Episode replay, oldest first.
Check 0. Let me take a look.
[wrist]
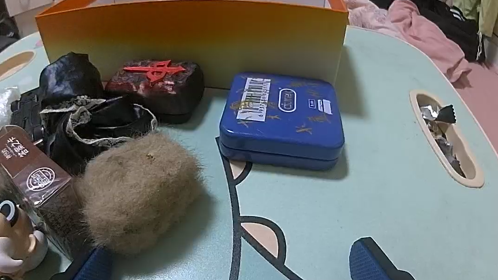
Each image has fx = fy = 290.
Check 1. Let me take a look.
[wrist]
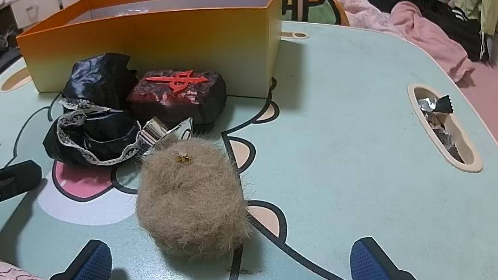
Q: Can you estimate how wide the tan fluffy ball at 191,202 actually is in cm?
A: Close to 4.2 cm.
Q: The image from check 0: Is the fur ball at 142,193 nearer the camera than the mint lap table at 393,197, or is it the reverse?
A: The fur ball, by the look of it.
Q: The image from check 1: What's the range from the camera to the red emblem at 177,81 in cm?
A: Maybe 17.3 cm.
